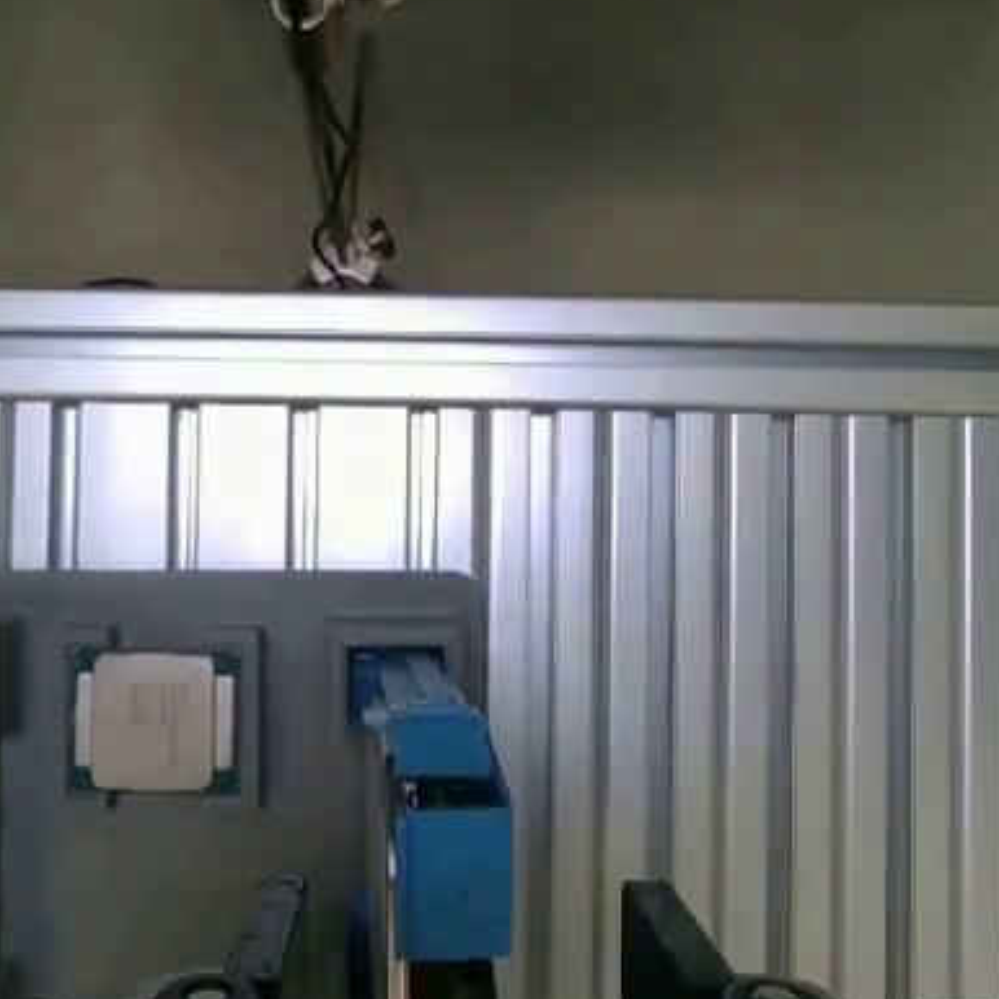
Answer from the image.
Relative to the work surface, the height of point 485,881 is 16.0 cm.
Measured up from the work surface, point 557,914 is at 0.0 cm.
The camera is 33.6 cm above the work surface.
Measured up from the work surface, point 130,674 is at 1.9 cm.
